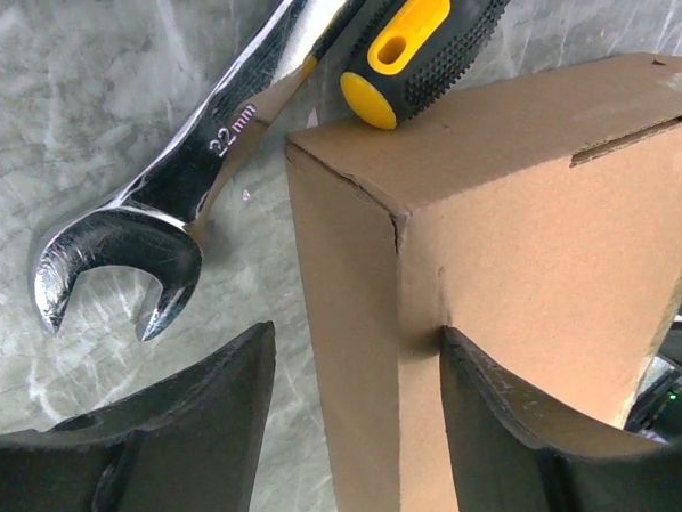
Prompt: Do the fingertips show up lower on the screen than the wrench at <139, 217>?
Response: yes

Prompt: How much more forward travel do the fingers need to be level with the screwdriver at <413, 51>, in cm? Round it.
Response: ~5 cm

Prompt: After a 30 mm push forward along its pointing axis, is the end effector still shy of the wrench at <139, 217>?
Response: no

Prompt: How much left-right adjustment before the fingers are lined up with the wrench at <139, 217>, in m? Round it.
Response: 0.06 m to the left

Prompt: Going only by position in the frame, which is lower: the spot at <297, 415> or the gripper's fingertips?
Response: the spot at <297, 415>

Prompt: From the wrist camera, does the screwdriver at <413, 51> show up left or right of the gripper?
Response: right

